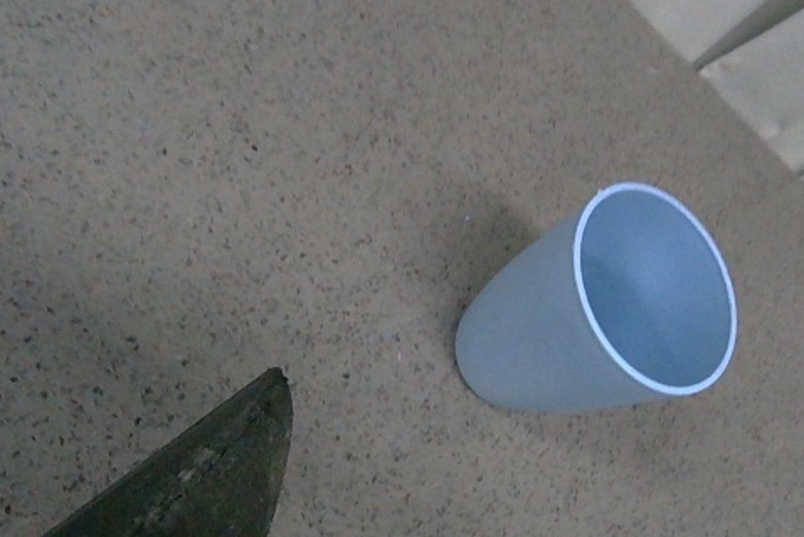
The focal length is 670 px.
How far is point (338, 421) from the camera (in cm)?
26.6
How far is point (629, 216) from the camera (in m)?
0.266
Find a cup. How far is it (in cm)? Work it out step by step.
Location: (616, 312)
Opposite edges: (501, 406), (713, 243)
Apparent size = √((713 − 501)² + (406 − 243)²) = 267 px
Actual size ≈ 11.0 cm
Distance from the camera = focal length × actual size ÷ apparent size = 670 × 11.0 ÷ 267 = 27.6 cm
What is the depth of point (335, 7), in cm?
33.5
